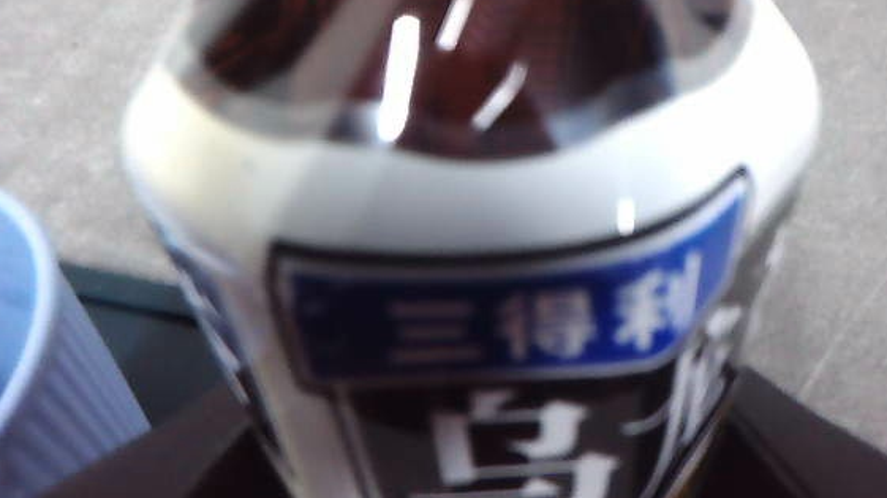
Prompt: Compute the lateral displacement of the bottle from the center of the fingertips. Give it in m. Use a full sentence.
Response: The sideways correction needed to align the end effector with the bottle is 0.003 m left.

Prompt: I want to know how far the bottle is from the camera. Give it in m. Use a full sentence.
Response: The z-distance from the camera to the bottle is 0.061 m.

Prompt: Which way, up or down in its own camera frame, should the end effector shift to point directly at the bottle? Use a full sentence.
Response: In the gripper's camera frame, the direction toward the bottle is up.

